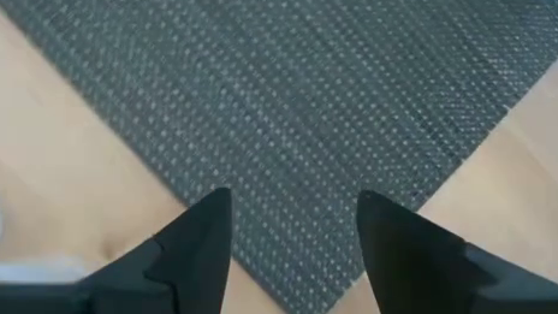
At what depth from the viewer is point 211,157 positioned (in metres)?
0.227

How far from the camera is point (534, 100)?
27.8 centimetres

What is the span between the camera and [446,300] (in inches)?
2.72

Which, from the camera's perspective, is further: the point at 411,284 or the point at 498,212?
the point at 498,212

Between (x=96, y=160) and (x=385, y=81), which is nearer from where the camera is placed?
(x=96, y=160)

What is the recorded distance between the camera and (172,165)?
8.72 inches

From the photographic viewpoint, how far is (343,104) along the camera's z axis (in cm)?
24.7

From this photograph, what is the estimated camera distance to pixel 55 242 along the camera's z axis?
0.206m

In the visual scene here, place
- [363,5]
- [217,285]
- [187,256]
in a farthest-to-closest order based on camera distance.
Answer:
[363,5], [217,285], [187,256]

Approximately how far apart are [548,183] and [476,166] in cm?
5.7

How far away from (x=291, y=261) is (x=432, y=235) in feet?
0.518

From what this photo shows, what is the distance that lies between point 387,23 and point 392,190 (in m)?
0.108

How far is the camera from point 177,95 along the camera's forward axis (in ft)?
0.737

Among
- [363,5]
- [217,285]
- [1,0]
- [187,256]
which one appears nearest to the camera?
[187,256]

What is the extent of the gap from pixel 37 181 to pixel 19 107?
0.042 metres

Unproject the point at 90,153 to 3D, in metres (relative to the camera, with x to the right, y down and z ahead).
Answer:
(-0.105, -0.002, 0.213)

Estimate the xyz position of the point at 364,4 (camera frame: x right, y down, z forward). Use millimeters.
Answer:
(55, -99, 254)

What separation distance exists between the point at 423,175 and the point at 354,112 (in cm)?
6.1

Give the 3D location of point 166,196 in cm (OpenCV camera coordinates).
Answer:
(-6.4, 2.3, 22.0)

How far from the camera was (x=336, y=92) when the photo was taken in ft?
0.808

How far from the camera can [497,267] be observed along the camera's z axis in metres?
0.070

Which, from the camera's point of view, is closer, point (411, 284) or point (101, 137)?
point (411, 284)

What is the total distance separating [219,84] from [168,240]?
0.167 metres
